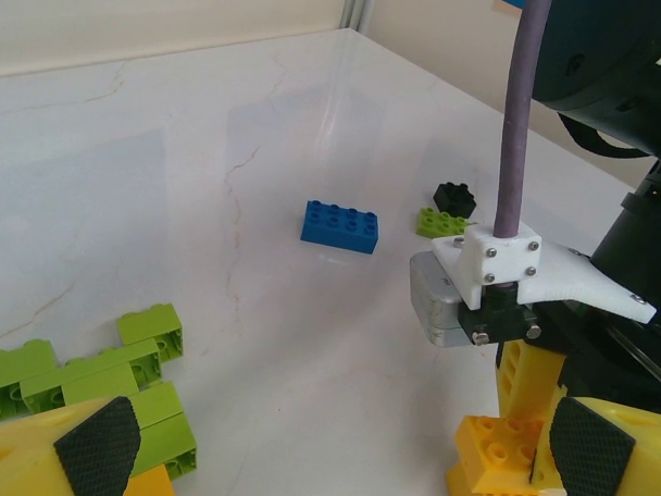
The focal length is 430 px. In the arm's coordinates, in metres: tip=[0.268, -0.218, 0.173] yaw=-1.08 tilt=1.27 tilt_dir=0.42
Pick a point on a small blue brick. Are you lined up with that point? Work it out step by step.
Small blue brick: at (331, 225)
Spot straight below the gripper: below the picture
Gap right in the picture ≈ 0.022 m
Gap up in the picture ≈ 0.233 m
Picture right, in the arm's axes = (cos(yaw), sin(yaw)) = (cos(-1.08), sin(-1.08)) = (0.471, -0.882)
Picture up, in the arm's axes = (-sin(yaw), cos(yaw)) = (0.882, 0.471)
Move = gap right · picture right + gap up · picture up = 0.022 · (0.471, -0.882) + 0.233 · (0.882, 0.471) = (0.216, 0.090) m
New position = tip + move = (0.268, -0.218) + (0.216, 0.090) = (0.484, -0.128) m
Length of the move = √(0.216² + 0.090²) = 0.234 m
Lined up (within 0.02 m)? 0.234 ≥ 0.02, so no
